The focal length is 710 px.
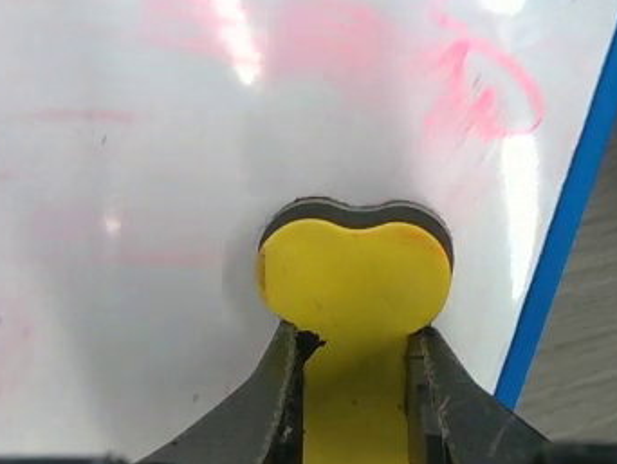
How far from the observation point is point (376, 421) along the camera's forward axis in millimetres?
141

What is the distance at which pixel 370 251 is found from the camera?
0.132 metres

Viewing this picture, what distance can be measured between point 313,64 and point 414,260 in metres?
0.051

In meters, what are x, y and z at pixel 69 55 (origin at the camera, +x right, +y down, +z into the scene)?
(-0.049, -0.037, 0.154)

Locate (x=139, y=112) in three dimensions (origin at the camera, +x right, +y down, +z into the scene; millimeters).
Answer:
(-36, -26, 158)

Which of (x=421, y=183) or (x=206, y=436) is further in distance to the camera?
(x=421, y=183)

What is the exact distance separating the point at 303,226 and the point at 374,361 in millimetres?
30

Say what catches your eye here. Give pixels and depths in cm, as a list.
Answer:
- yellow eraser [354, 291]: 13.4 cm

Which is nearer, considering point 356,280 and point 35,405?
point 356,280

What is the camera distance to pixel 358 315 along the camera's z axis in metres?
0.135

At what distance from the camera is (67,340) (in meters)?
0.172

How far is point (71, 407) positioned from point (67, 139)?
0.064m

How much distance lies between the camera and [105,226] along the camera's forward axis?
6.57 inches

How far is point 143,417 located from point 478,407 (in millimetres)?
103

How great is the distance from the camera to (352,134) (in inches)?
6.25

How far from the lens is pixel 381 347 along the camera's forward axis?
13.6 centimetres

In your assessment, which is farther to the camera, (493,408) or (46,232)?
(46,232)

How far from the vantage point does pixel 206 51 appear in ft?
0.507
